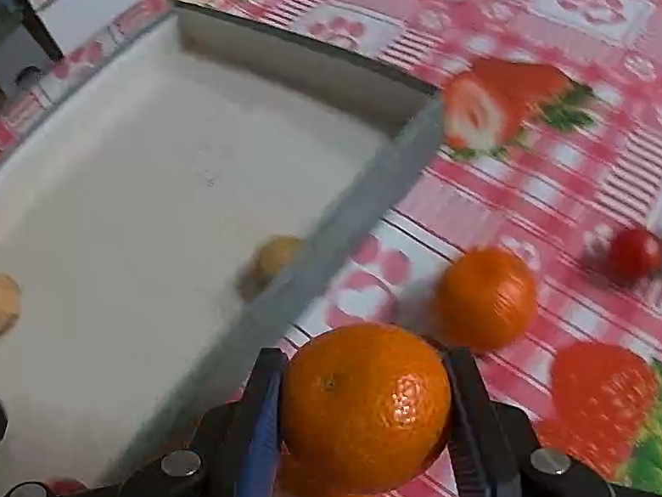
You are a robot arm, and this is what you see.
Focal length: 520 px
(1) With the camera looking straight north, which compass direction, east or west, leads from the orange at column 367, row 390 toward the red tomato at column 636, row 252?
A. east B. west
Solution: A
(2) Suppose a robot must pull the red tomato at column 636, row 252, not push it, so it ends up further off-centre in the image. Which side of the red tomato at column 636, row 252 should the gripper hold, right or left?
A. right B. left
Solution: A
